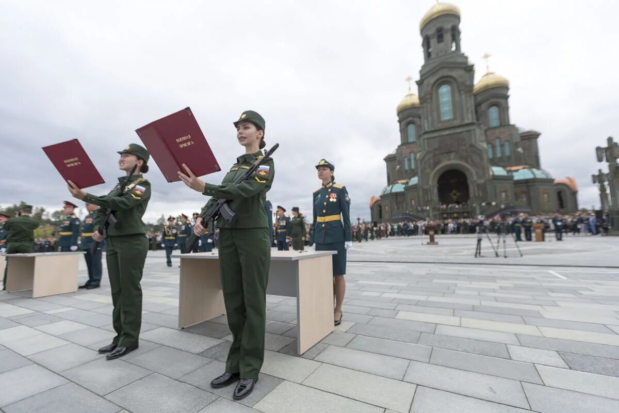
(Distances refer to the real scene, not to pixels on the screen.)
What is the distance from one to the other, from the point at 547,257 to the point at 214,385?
1230cm

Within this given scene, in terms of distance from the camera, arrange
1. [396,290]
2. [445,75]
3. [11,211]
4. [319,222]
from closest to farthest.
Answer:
[319,222]
[396,290]
[11,211]
[445,75]

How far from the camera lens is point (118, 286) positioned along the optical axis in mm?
3271

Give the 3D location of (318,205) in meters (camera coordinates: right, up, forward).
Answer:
(0.13, 0.02, 4.32)

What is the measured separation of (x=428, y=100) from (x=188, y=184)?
54187mm

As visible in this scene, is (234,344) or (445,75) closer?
(234,344)

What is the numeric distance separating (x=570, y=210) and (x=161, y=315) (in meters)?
61.0

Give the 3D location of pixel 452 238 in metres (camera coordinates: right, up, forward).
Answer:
(13.68, -3.03, 28.08)

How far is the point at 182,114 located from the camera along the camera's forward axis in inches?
87.3

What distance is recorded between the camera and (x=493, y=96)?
172ft

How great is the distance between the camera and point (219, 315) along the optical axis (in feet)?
15.0

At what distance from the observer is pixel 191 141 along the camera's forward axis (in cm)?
222

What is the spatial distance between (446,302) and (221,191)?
4.37 metres

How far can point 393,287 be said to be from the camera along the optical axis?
641 centimetres

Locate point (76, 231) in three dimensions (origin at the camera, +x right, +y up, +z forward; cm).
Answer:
(-660, -71, 832)

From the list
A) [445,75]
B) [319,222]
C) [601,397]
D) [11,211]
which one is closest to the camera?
[601,397]

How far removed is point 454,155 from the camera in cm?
4556

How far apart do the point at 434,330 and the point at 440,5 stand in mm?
63477

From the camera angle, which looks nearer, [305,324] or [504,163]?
[305,324]

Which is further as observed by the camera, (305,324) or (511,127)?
(511,127)

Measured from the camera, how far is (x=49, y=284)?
250 inches

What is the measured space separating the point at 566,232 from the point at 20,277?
4089cm

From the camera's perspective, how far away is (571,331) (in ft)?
11.2
